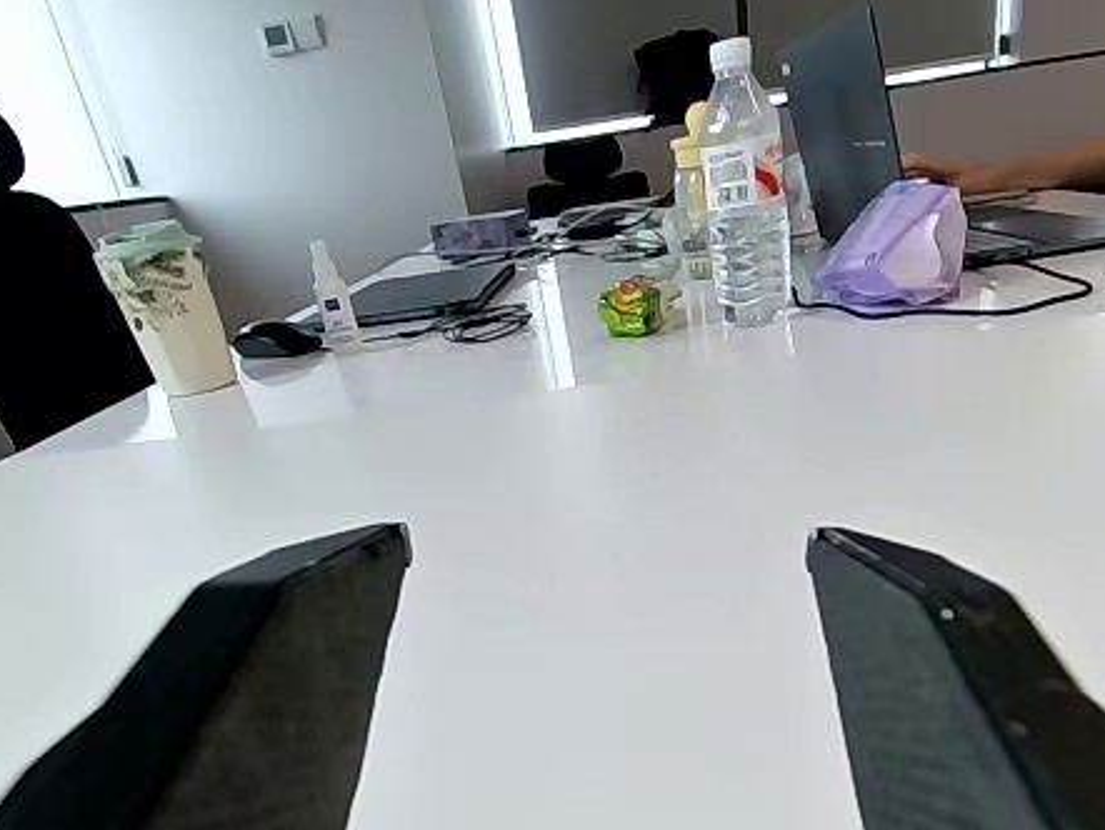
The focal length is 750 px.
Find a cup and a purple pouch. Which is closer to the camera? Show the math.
Cup: pixel (166, 303), depth ≈ 69.3 cm
Purple pouch: pixel (898, 248), depth ≈ 62.4 cm
Comparison: 62.4 < 69.3
Answer: purple pouch
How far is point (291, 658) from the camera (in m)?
0.071
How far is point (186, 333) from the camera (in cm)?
70.3
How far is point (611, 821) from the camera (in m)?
0.211
